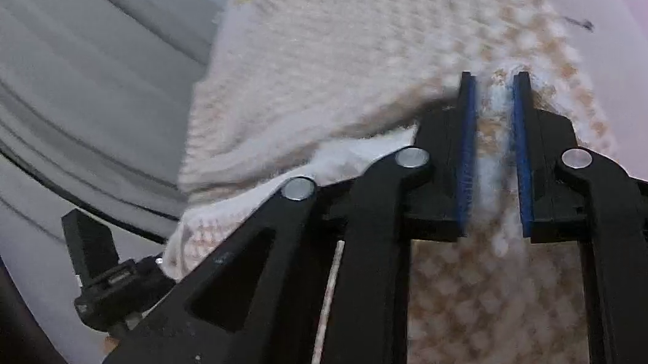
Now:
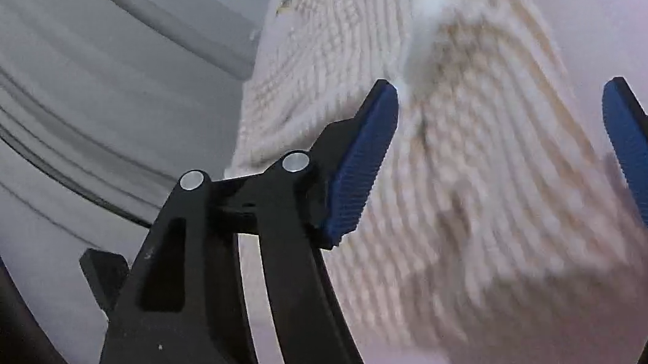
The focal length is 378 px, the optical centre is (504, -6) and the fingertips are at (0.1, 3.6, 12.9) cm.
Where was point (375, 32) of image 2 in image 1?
[350, 49]
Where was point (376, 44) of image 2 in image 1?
[350, 65]
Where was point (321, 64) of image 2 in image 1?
[279, 80]
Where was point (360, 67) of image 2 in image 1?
[328, 92]
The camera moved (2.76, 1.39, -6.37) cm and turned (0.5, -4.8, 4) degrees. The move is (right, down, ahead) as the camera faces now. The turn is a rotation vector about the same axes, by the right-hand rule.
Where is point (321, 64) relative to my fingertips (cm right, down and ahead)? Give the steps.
In image 1: (279, 80)
Lens distortion: too large to triangulate
Estimated depth ~ 30.5 cm
Right of the camera ~ -16.4 cm
Down from the camera ~ 6.3 cm
Offset = (right, down, depth) - fingertips = (-16.4, 6.3, 30.5) - (0.1, 3.6, 12.9) = (-16.5, 2.7, 17.6) cm
Is that point where the fingertips would close? no
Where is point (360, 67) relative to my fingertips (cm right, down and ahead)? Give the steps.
In image 1: (328, 92)
Lens distortion: too large to triangulate
Estimated depth ~ 26.0 cm
Right of the camera ~ -10.6 cm
Down from the camera ~ 5.4 cm
Offset = (right, down, depth) - fingertips = (-10.6, 5.4, 26.0) - (0.1, 3.6, 12.9) = (-10.7, 1.8, 13.1) cm
Is that point where the fingertips would close? no
